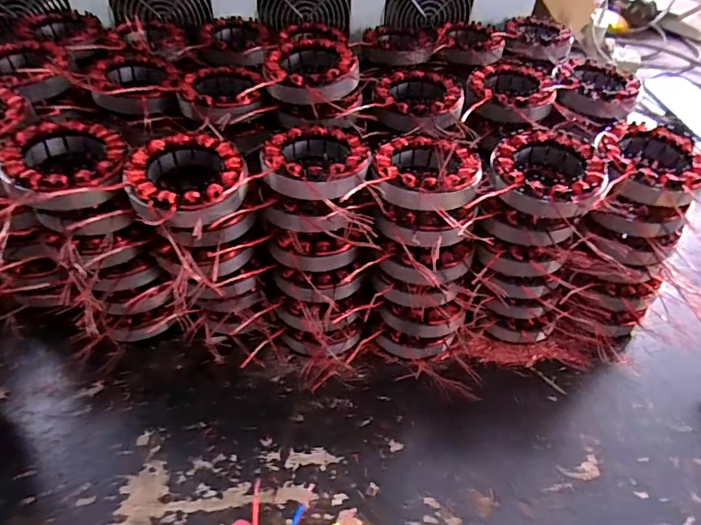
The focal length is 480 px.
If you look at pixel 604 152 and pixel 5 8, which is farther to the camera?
pixel 5 8

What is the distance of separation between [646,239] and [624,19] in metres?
1.00

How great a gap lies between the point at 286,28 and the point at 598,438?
21.64 inches

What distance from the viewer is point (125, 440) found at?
391mm

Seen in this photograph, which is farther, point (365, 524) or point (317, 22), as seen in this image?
point (317, 22)

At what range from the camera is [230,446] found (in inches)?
15.40

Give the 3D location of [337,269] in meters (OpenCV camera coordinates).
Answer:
(-0.011, 0.006, 0.420)

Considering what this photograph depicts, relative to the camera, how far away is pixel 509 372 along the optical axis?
1.506ft

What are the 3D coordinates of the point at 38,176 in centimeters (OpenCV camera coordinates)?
(-21.8, -6.0, 33.3)

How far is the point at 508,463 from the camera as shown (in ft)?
1.30

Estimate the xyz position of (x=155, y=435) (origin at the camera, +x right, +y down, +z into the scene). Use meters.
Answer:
(-0.161, 0.143, 0.394)

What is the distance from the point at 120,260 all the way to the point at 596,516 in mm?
433

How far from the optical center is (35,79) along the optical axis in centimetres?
43.2

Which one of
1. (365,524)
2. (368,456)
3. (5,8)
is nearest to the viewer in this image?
(365,524)

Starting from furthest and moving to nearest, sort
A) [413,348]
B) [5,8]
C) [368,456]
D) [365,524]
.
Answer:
[5,8] → [413,348] → [368,456] → [365,524]

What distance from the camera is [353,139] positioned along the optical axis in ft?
1.30

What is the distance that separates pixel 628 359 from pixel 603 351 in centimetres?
2.9

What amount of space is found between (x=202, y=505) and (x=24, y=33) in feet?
1.68

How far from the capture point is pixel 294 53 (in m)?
0.46

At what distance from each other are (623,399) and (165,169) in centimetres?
45.1

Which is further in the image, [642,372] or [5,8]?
[5,8]

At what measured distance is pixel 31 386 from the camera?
1.395ft

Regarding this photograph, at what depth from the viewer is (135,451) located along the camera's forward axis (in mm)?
384
